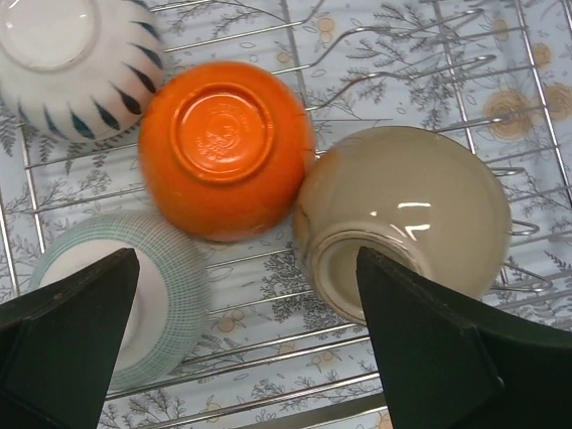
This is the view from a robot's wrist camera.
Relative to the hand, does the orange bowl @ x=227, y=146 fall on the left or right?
left
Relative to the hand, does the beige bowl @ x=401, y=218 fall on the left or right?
right
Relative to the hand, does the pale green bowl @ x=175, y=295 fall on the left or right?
left
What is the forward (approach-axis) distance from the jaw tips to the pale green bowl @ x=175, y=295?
about 0.8 in
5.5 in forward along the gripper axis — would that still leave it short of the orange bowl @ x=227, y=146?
no
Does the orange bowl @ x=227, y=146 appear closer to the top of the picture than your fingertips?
yes
